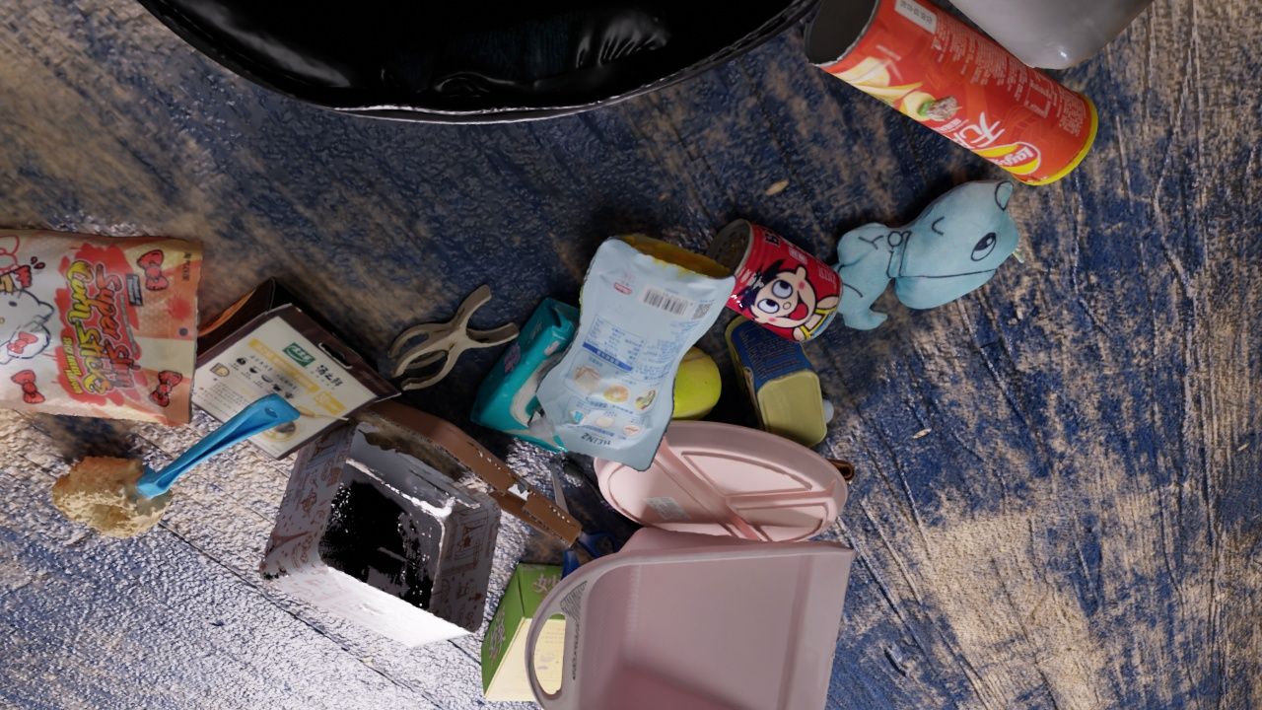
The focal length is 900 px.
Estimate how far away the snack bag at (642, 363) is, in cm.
67.8
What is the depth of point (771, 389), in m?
0.737
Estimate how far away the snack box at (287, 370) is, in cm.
67.2
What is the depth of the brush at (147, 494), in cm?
68.5
